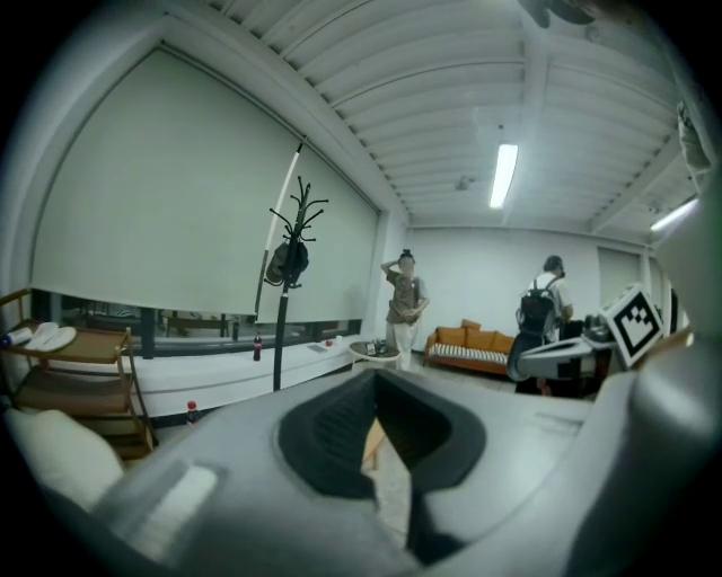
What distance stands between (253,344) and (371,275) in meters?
1.882

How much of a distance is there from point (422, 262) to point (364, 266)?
133.6 cm

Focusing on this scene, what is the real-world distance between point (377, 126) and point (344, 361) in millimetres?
2779

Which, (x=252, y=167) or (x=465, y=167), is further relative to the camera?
(x=465, y=167)

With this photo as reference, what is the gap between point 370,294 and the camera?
2663 millimetres

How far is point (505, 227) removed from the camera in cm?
252.4

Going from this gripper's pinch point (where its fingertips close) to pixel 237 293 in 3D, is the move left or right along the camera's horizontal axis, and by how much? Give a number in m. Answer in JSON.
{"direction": "left", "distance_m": 1.013}

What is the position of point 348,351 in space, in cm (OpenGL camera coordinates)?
(-26.6, -86.2, -204.1)

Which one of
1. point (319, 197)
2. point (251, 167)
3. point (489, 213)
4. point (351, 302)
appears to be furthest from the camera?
point (489, 213)

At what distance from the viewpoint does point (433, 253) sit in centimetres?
321.7

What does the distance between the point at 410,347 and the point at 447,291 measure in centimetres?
161.4

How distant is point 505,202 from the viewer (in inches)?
82.18

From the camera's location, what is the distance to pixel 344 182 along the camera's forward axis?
1.984m

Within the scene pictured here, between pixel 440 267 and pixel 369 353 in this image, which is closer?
pixel 369 353

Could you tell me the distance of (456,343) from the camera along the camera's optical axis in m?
2.624

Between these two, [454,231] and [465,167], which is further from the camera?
[454,231]

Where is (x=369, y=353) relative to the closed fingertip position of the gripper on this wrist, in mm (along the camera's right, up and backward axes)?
(-6, -648, -1499)

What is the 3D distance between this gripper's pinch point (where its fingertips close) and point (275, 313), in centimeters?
156.5

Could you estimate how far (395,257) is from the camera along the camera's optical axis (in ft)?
9.943

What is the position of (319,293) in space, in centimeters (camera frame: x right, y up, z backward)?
(-55.1, -12.2, -185.1)

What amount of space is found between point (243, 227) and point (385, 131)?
1761 mm

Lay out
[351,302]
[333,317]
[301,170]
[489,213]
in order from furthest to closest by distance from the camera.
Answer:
[489,213], [351,302], [333,317], [301,170]

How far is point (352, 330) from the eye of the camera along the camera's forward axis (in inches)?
105.27

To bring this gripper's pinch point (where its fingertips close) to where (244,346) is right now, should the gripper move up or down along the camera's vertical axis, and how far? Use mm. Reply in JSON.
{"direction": "down", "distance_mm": 508}

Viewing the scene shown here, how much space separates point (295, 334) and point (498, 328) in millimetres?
3184

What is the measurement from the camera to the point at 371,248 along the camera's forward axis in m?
2.707

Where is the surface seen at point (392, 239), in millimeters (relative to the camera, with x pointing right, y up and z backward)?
(392, 747, -2871)
